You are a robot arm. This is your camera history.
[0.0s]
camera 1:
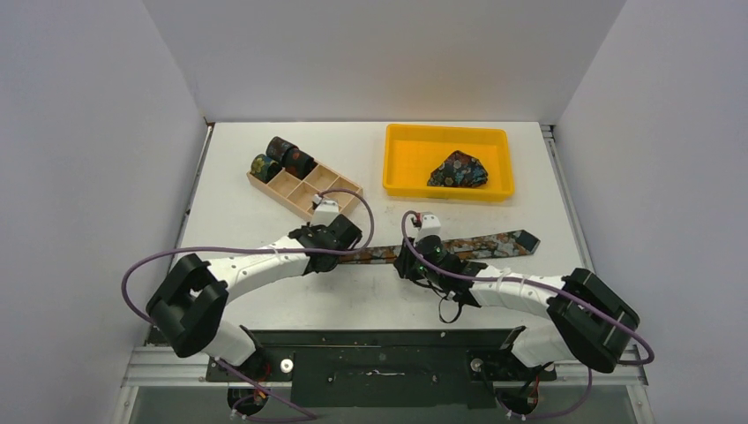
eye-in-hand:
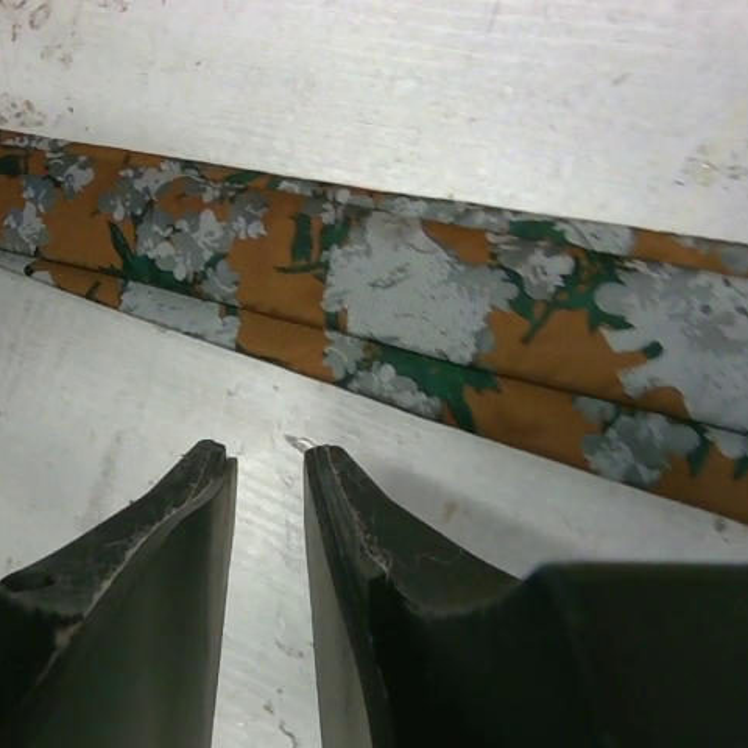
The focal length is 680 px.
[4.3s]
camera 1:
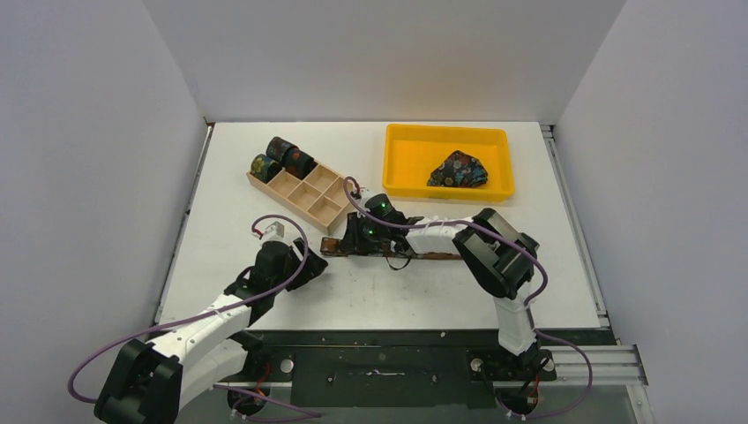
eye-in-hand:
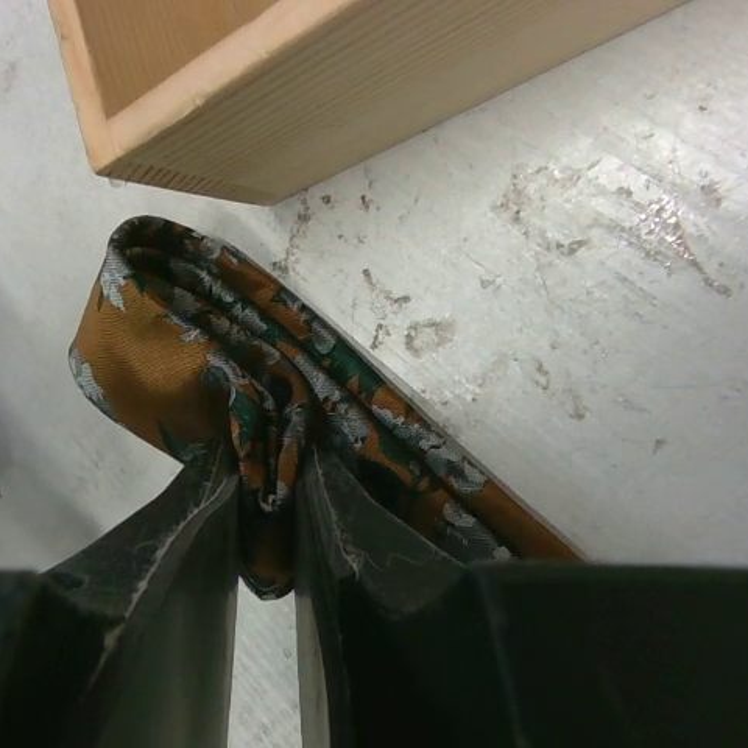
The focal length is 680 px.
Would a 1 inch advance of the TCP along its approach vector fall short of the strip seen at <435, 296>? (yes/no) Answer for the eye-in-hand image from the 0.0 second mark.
yes
